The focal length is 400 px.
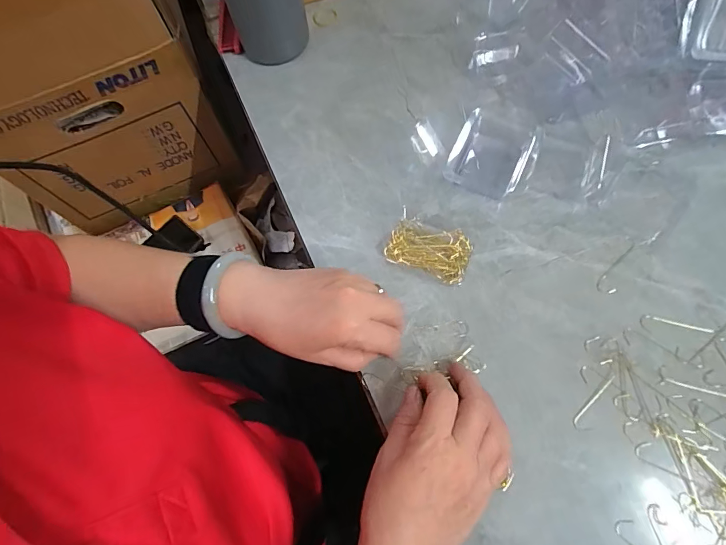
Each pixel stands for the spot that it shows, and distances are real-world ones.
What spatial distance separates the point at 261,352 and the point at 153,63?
16.19 inches

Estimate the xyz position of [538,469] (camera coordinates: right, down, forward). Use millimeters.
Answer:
(134, 151, 305)

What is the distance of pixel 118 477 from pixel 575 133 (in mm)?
478

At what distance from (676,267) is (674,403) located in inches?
4.78

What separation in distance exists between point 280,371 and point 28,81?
469mm

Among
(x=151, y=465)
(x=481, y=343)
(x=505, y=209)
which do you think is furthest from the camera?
(x=505, y=209)

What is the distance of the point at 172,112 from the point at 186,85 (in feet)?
0.174

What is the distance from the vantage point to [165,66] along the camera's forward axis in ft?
1.782

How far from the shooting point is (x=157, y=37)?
0.507m

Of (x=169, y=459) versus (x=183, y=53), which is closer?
(x=169, y=459)

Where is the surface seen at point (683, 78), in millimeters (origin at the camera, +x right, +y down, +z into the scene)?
(323, -195, 402)

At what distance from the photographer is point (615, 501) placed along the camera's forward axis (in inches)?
11.52

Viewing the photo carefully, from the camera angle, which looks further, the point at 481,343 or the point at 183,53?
the point at 183,53

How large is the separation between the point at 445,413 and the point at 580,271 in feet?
0.621

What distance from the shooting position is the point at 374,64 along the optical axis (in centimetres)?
46.7

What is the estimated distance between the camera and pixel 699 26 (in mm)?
380

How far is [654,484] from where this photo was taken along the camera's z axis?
11.60 inches

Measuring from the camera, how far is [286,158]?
0.427 metres

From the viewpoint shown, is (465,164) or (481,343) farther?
(465,164)

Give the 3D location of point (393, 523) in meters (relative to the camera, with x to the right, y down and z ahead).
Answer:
(0.020, 0.159, 0.253)

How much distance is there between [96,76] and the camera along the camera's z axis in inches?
20.21

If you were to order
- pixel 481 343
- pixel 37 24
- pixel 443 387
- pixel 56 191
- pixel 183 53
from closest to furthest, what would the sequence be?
pixel 443 387 < pixel 481 343 < pixel 37 24 < pixel 183 53 < pixel 56 191

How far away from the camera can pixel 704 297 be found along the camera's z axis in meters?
0.346
